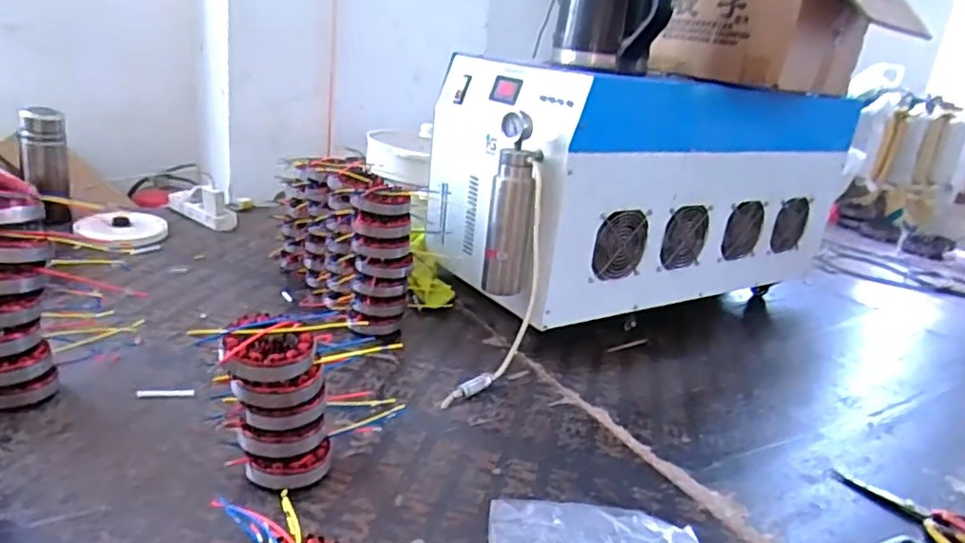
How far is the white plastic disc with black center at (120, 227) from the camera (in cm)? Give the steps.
Endpoints: (72, 226), (168, 231)
Physical size ≈ 18.9 cm
Apparent size = √((168 − 72)² + (231 − 226)²) = 96 px
Focal length ≈ 650 px
Distance from the camera = focal length × physical size ÷ apparent size = 650 × 18.9 ÷ 96 = 128.0 cm
